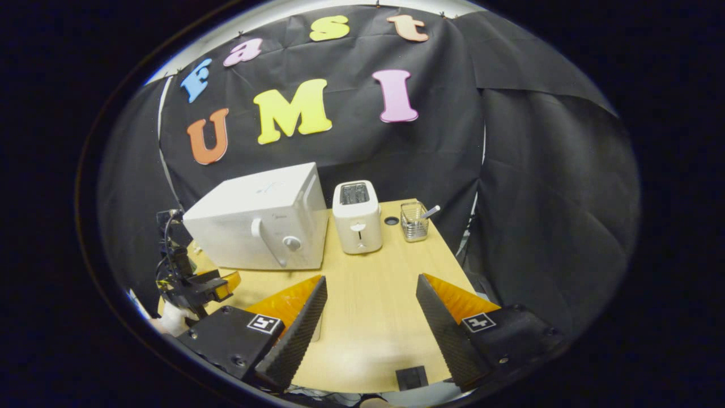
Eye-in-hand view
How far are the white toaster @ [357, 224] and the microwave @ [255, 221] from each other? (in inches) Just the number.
10.0
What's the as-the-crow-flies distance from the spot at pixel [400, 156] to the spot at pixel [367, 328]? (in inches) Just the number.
29.8
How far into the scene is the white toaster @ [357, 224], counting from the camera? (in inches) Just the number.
18.5
